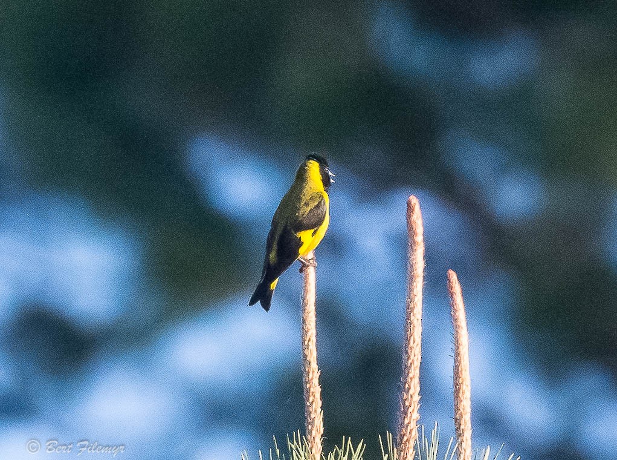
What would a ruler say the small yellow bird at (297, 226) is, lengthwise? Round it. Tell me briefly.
End to end, the small yellow bird at (297, 226) spans about 10 cm.
